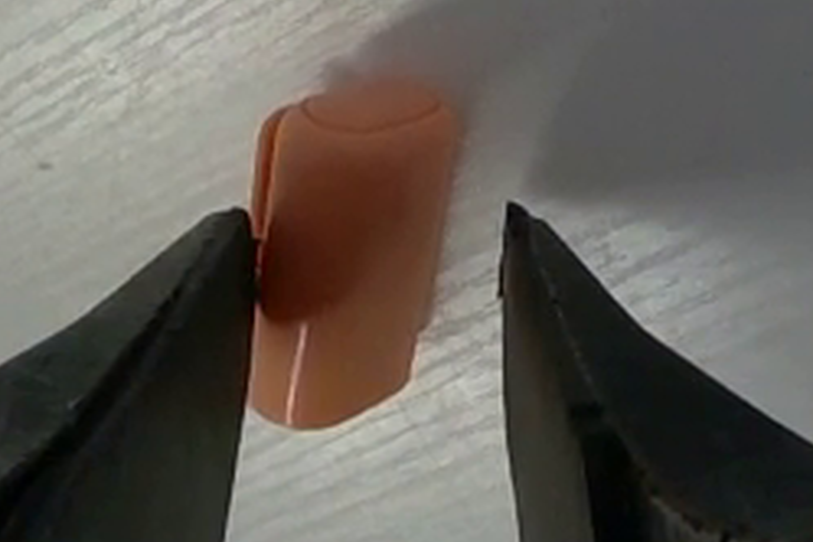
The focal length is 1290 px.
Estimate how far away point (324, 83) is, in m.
0.160
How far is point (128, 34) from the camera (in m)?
0.163
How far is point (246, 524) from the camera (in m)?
0.188
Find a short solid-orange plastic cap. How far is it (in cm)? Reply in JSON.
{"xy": [350, 161], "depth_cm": 14.1}
